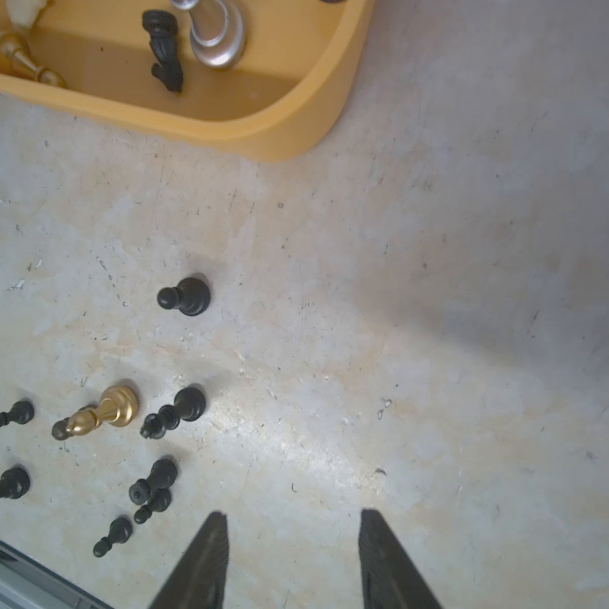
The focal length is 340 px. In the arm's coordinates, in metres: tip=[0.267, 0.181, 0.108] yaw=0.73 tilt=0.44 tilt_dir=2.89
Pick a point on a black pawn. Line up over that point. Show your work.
Black pawn: at (187, 297)
Where the gripper would land: (342, 397)
Gap right in the picture ≈ -0.084 m
Gap up in the picture ≈ 0.051 m
Picture right, in the arm's axes = (cos(yaw), sin(yaw)) = (cos(0.73), sin(0.73)) = (0.745, 0.667)
Picture up, in the arm's axes = (-sin(yaw), cos(yaw)) = (-0.667, 0.745)
Move = gap right · picture right + gap up · picture up = -0.084 · (0.745, 0.667) + 0.051 · (-0.667, 0.745) = (-0.097, -0.018) m
Goal = tip + move = (0.267, 0.181) + (-0.097, -0.018) = (0.170, 0.163) m
Length of the move = √((-0.097)² + (-0.018)²) = 0.099 m
Lined up already (within 0.02 m)? 0.099 ≥ 0.02, so no
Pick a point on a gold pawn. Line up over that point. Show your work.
Gold pawn: at (4, 45)
Where the gripper would land: (342, 397)
Gap right in the picture ≈ -0.188 m
Gap up in the picture ≈ 0.181 m
Picture right, in the arm's axes = (cos(yaw), sin(yaw)) = (cos(0.73), sin(0.73)) = (0.745, 0.667)
Picture up, in the arm's axes = (-sin(yaw), cos(yaw)) = (-0.667, 0.745)
Move = gap right · picture right + gap up · picture up = -0.188 · (0.745, 0.667) + 0.181 · (-0.667, 0.745) = (-0.261, 0.009) m
Goal = tip + move = (0.267, 0.181) + (-0.261, 0.009) = (0.006, 0.190) m
Length of the move = √((-0.261)² + 0.009²) = 0.261 m
Lined up already (within 0.02 m)? 0.261 ≥ 0.02, so no
